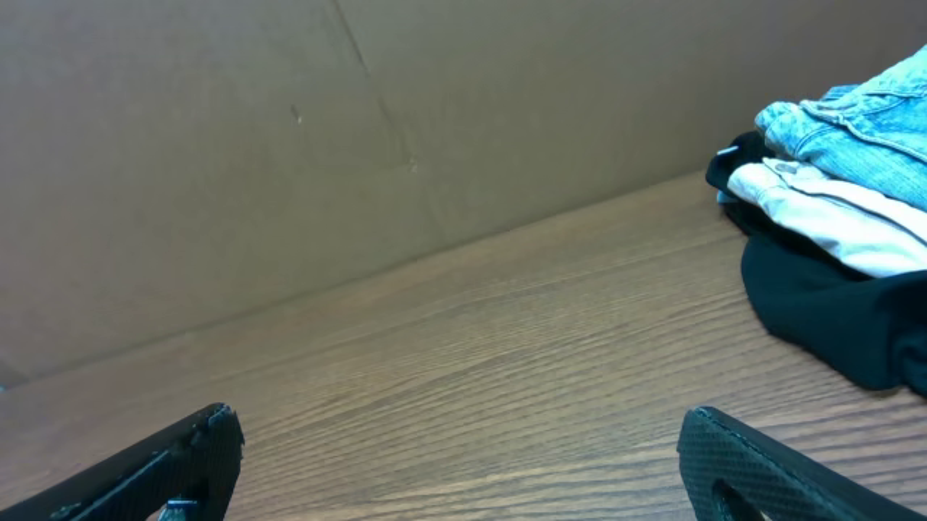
The denim seen at (855, 132) lies to the gripper's right.
Looking down the gripper's axis, the fingertips are behind the denim seen at (855, 132) by 12 inches.
